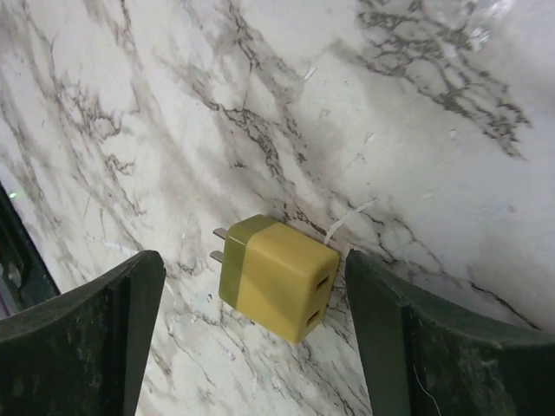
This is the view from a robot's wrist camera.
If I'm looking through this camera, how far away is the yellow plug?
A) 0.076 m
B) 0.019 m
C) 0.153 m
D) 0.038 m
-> C
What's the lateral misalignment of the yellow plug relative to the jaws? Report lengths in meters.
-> Right: 0.010 m
